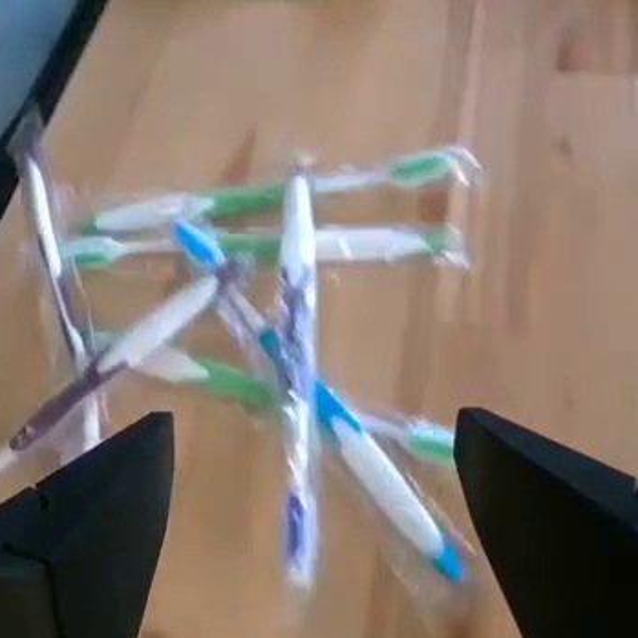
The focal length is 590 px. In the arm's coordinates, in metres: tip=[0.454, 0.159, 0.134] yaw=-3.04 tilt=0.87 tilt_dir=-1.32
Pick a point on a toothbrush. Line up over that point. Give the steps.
Toothbrush: at (423, 167)
Going straight down, the gripper lands at: (360, 541)
Offset right in the image: about 0.043 m
Offset up in the image: about 0.172 m
Image right, in the arm's axes = (cos(yaw), sin(yaw)) = (cos(-3.04), sin(-3.04)) = (-0.995, -0.101)
Image up, in the arm's axes = (-sin(yaw), cos(yaw)) = (0.101, -0.995)
Move = offset right * image right + offset up * image up = 0.043 * (-0.995, -0.101) + 0.172 * (0.101, -0.995) = (-0.025, -0.175) m
New position = tip + move = (0.454, 0.159) + (-0.025, -0.175) = (0.429, -0.016) m
Distance to move = sqrt((-0.025)^2 + (-0.175)^2) = 0.177 m
Already lined up (within 0.02 m)? 0.177 >= 0.02, so no
